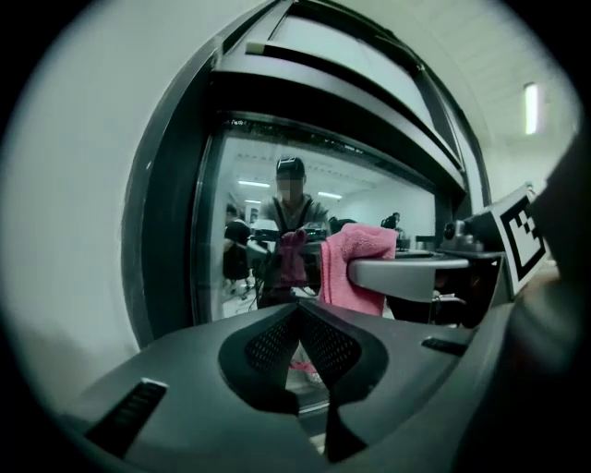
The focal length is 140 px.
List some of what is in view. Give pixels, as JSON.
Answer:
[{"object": "cloth", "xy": [336, 276]}, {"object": "glass", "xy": [259, 222]}]

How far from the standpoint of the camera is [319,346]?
0.260ft

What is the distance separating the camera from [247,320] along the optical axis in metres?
0.072

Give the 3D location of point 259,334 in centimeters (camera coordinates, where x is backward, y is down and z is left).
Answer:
(-6.1, 5.1, 1.9)

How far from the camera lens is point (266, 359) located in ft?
0.214

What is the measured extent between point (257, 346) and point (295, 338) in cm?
5.4

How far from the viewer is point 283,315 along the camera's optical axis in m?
0.086

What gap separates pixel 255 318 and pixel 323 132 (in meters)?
0.331

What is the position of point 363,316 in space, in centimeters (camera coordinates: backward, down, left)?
(-7.1, 4.8, -4.0)

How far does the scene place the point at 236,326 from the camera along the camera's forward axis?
0.206 ft

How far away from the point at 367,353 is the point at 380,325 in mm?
21

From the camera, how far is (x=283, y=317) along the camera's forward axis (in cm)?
8.4

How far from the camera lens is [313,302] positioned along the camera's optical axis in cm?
10.1

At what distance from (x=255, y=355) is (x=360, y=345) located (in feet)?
0.170

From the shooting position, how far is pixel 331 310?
0.085 m
